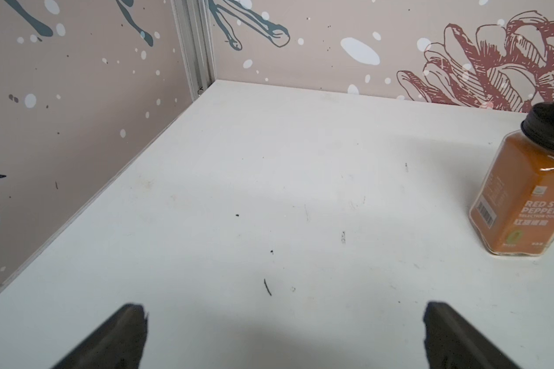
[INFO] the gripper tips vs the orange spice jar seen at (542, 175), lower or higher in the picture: Lower.
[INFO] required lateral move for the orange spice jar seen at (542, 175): Right.
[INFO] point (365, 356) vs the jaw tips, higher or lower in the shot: Lower.
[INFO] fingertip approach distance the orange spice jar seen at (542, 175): 97 millimetres.
